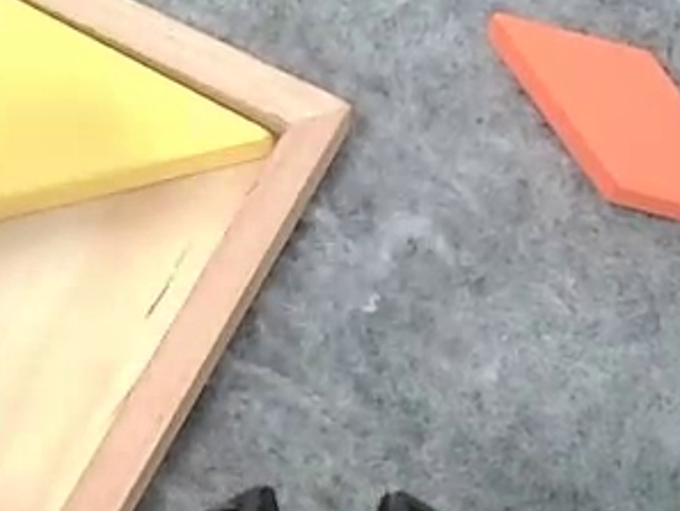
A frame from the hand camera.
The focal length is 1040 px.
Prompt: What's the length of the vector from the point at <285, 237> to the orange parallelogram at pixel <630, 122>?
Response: The distance from the point at <285, 237> to the orange parallelogram at pixel <630, 122> is 78 mm.

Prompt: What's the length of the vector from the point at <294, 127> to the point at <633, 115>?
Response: The distance from the point at <294, 127> to the point at <633, 115> is 73 mm.

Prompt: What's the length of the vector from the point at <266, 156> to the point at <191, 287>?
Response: The distance from the point at <266, 156> to the point at <191, 287> is 33 mm.

